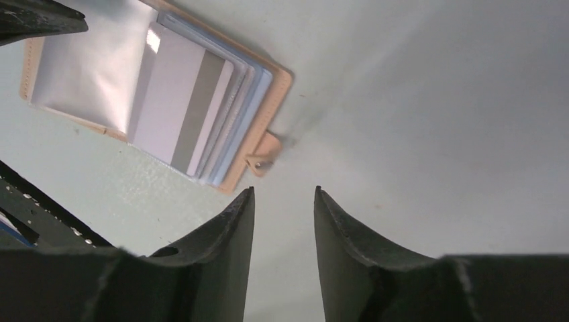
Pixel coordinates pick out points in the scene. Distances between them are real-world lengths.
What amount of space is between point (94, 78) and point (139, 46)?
45mm

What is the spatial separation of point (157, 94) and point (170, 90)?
1.0 centimetres

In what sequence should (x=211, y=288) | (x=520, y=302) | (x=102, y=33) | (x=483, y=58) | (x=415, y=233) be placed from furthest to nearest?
(x=415, y=233), (x=102, y=33), (x=483, y=58), (x=211, y=288), (x=520, y=302)

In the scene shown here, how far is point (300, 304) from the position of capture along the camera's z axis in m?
0.27

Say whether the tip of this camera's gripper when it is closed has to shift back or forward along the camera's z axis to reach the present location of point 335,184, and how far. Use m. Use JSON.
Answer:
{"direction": "forward", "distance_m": 0.056}

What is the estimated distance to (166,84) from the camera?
185mm

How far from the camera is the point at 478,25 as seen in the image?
0.15m

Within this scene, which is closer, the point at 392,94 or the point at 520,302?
the point at 520,302

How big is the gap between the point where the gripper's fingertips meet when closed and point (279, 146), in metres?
0.06

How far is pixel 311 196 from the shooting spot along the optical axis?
0.21 meters

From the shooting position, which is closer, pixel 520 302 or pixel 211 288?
pixel 520 302

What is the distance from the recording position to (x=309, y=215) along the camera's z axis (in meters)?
0.22

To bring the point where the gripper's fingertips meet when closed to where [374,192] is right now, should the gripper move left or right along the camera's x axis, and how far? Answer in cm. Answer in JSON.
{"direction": "right", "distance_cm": 6.3}

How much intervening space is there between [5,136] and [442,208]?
346mm

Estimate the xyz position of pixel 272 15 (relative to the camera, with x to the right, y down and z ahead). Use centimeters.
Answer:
(-0.8, -8.3, 16.3)

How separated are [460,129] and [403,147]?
3.4cm

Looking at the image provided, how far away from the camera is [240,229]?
9.8 centimetres

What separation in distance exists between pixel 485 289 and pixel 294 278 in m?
0.24

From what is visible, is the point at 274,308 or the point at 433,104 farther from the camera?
the point at 274,308

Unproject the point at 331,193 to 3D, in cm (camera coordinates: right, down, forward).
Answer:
(3.2, 2.3, 20.9)

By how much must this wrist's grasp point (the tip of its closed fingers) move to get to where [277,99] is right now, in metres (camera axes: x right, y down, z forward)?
(-0.004, -0.056, 0.034)

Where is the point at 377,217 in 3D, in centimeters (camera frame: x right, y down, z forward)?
(6.6, 4.1, 21.2)

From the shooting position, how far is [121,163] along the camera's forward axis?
0.23 m

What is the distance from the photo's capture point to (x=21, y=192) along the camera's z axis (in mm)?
262

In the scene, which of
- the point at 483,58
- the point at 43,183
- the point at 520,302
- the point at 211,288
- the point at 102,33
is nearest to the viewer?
the point at 520,302

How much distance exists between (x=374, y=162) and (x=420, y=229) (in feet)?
0.21

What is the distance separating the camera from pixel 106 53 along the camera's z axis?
18.9cm
